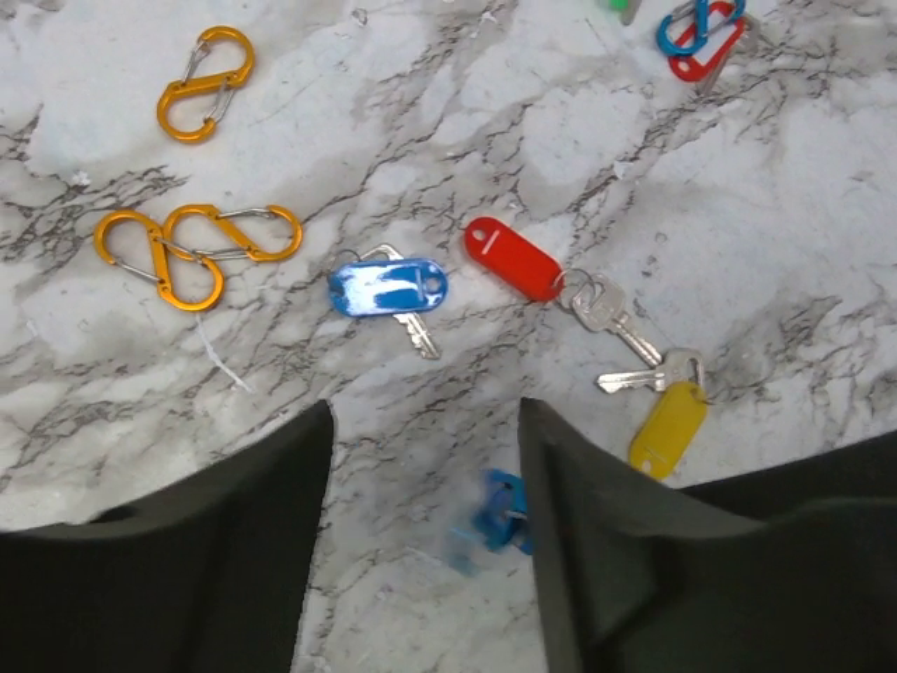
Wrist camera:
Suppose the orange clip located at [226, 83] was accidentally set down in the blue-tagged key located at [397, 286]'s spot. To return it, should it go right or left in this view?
left
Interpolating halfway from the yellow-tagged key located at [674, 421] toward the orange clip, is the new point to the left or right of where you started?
left
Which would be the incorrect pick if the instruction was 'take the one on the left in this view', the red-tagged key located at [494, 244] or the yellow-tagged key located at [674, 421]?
the yellow-tagged key
